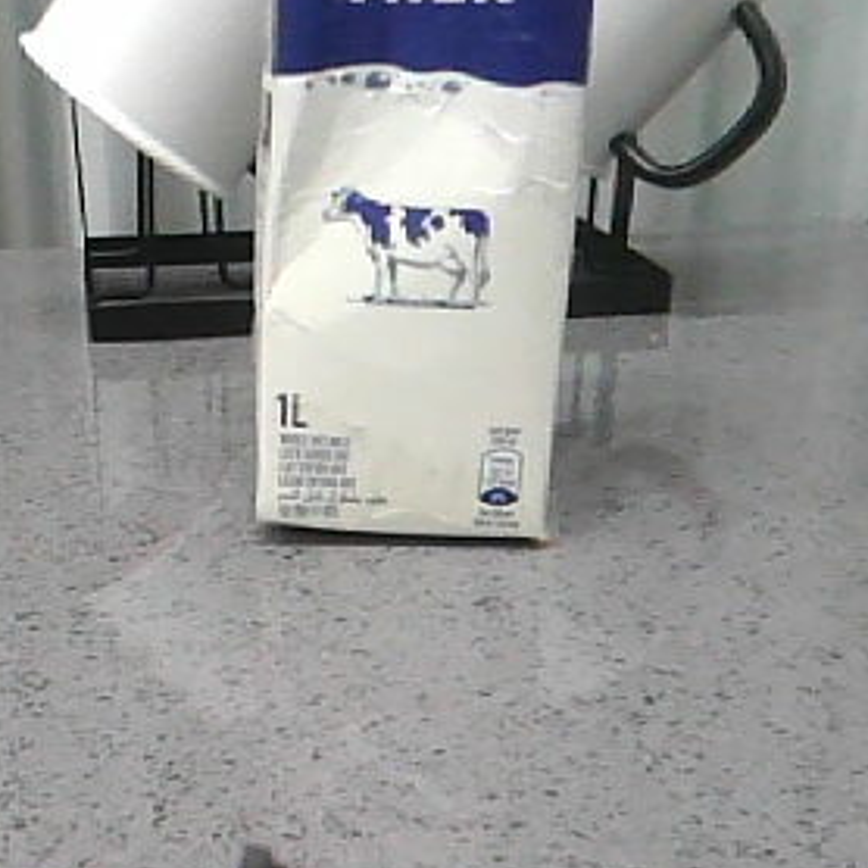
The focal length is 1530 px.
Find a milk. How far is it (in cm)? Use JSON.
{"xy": [426, 79], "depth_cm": 34.1}
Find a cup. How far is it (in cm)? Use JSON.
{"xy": [154, 42], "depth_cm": 50.5}
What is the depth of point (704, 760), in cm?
29.4
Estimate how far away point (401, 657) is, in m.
0.34
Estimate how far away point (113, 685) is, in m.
0.33
